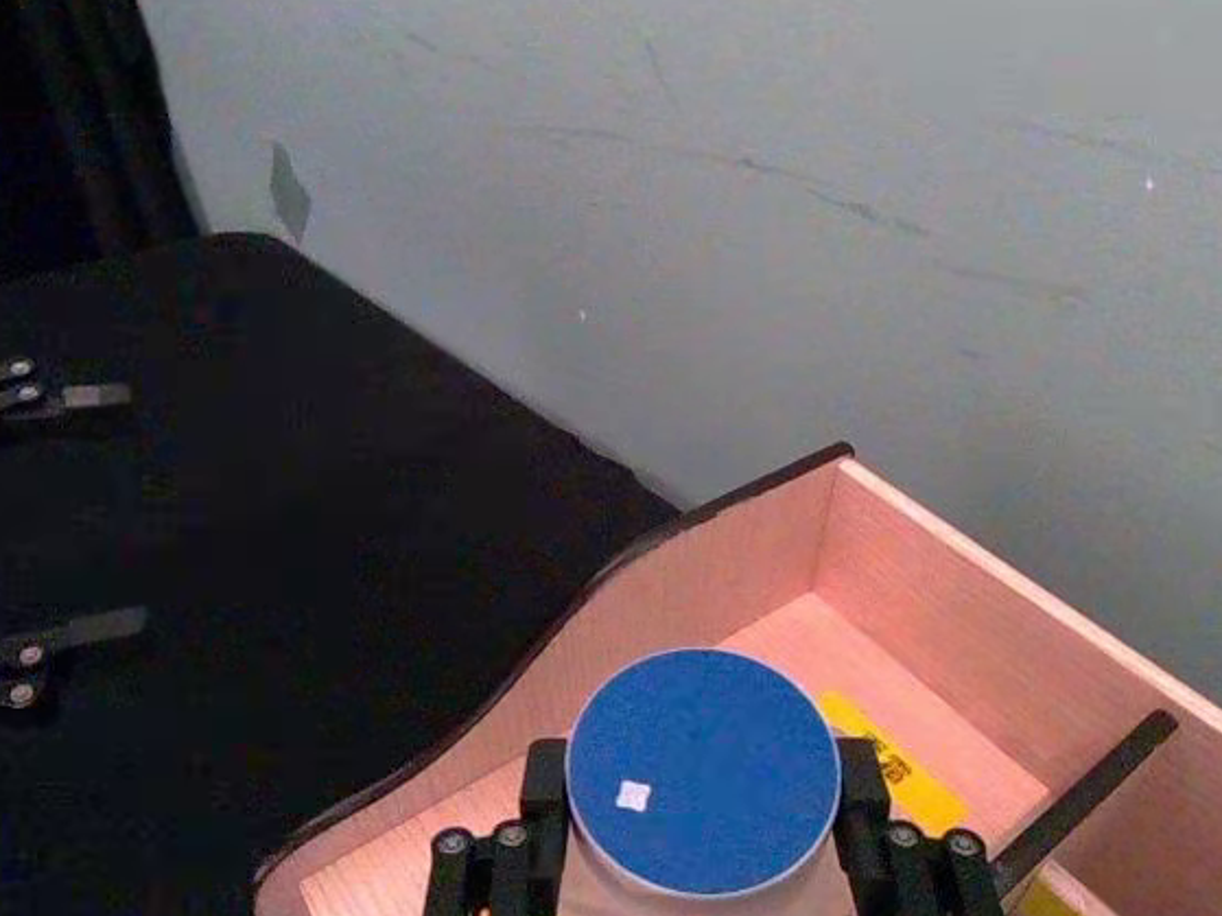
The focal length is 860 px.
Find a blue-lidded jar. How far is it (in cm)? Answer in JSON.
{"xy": [705, 772], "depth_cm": 14.4}
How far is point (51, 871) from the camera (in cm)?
28.9
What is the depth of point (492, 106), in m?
0.418
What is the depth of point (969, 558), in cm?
22.4
